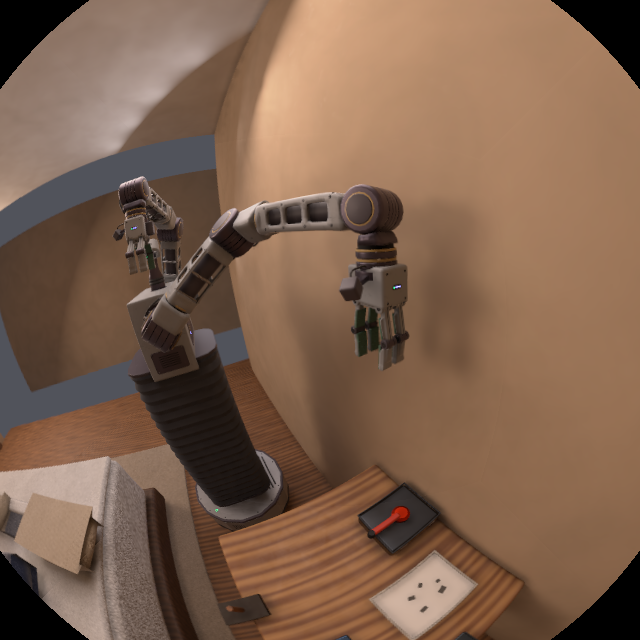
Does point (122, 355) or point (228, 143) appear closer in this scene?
point (228, 143)

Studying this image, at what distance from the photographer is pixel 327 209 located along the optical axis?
348mm

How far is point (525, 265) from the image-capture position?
8.93 inches

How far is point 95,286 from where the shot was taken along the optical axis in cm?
284.1

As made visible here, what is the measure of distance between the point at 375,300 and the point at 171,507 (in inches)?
76.89

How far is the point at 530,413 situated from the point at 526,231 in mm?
271

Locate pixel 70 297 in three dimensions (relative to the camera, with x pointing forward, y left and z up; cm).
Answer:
(257.6, 451.2, 40.7)

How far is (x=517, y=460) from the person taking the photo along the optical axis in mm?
265

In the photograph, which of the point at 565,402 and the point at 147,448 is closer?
the point at 565,402

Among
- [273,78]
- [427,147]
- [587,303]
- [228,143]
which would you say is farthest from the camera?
[228,143]

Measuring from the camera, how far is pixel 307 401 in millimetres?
1209

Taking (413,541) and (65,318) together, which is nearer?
(413,541)

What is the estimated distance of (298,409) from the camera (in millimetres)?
1431

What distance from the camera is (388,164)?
37.4 cm

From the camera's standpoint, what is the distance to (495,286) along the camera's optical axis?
0.278 m

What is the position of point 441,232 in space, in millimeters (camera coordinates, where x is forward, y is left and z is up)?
(334, -198, 142)

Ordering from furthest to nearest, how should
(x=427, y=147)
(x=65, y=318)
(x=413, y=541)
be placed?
(x=65, y=318), (x=413, y=541), (x=427, y=147)

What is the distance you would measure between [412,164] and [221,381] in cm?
92.6

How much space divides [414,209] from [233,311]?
4.384 m

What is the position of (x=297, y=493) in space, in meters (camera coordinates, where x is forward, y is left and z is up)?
(1.318, 0.153, -1.184)

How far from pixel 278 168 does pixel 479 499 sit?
1202 millimetres

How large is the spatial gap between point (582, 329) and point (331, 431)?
40.68 inches

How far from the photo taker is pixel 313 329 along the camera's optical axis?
0.885m
